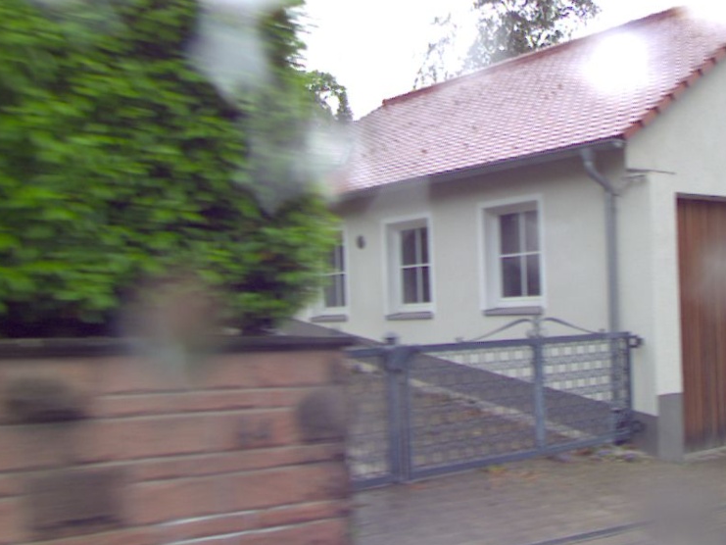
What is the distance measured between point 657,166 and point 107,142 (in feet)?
20.9

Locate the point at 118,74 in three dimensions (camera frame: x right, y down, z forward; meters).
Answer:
(-1.09, -0.85, 4.53)

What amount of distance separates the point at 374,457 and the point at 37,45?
176 inches

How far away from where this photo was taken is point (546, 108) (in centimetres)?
1166

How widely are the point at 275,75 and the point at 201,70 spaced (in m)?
0.46

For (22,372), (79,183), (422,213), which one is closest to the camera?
(22,372)

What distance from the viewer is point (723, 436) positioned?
35.7ft

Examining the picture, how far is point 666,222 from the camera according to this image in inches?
373

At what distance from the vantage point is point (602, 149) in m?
9.89

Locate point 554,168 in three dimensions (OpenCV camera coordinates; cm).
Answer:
(209, -109, 1047)

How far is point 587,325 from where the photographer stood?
33.1ft

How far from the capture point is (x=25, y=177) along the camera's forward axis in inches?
165

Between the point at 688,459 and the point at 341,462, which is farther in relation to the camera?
the point at 688,459

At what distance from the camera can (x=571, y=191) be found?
1028 cm

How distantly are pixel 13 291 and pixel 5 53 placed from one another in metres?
0.93

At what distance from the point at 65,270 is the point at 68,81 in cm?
79

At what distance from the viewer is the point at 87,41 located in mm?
4477

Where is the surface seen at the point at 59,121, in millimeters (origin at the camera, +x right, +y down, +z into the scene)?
(-1297, -625, 4354)

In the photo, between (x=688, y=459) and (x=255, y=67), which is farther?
(x=688, y=459)

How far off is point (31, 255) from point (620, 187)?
6.87 m

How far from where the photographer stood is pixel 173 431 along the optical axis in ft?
14.4

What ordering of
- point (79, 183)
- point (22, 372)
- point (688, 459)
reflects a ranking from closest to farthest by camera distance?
point (22, 372) → point (79, 183) → point (688, 459)
